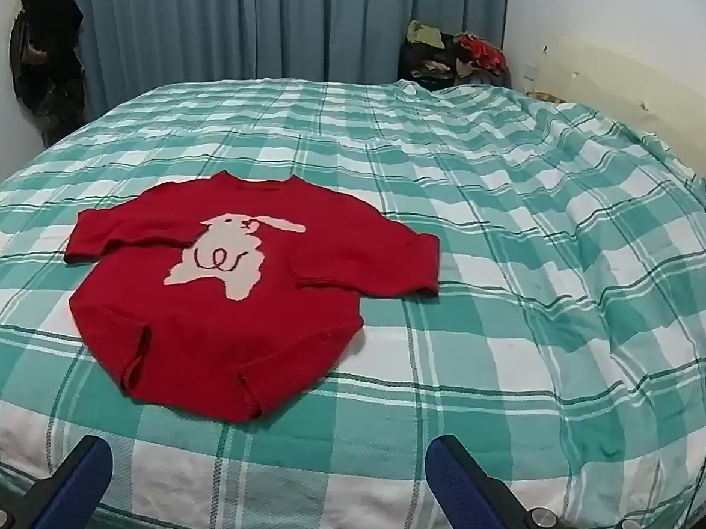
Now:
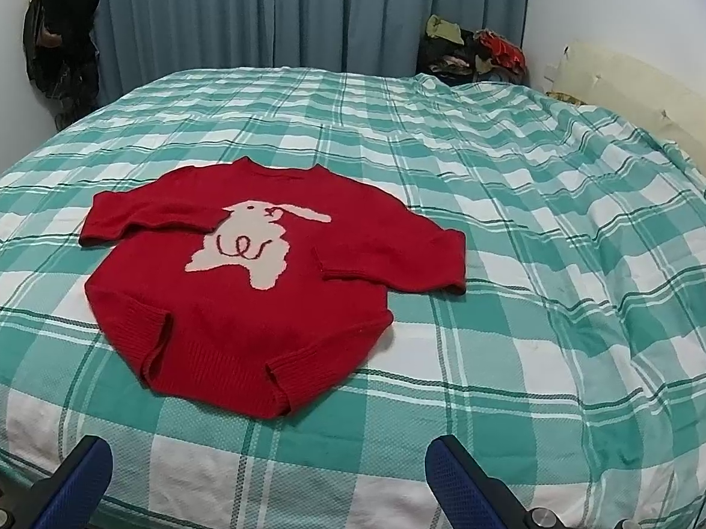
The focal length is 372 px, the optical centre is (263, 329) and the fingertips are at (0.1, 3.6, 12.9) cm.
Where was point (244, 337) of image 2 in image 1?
[218, 345]
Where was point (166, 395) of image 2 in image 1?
[145, 402]
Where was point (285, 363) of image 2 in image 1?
[257, 368]
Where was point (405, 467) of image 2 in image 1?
[374, 465]
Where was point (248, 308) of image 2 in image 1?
[222, 318]
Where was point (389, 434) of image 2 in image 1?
[359, 434]
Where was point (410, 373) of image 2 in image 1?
[380, 375]
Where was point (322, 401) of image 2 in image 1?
[292, 404]
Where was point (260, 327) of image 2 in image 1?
[233, 335]
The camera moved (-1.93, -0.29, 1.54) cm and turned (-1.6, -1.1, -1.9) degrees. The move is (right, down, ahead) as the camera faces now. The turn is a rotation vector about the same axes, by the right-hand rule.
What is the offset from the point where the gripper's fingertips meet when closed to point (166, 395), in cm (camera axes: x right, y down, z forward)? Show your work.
Same point in image 1: (145, 402)
Lens distortion: too large to triangulate
Estimated depth ≈ 30.6 cm
Right of the camera ≈ -8.2 cm
Down from the camera ≈ 5.6 cm
Offset = (right, down, depth) - fingertips = (-8.2, 5.6, 30.6) - (0.1, 3.6, 12.9) = (-8.3, 2.0, 17.7) cm
Between the fingers? no
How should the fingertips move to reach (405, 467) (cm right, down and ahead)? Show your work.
Same point in image 1: (374, 465)
Lens distortion: too large to triangulate
Estimated depth ≈ 27.1 cm
Right of the camera ≈ 11.5 cm
Down from the camera ≈ 11.2 cm
Offset = (right, down, depth) - fingertips = (11.5, 11.2, 27.1) - (0.1, 3.6, 12.9) = (11.4, 7.6, 14.2) cm
Between the fingers? no
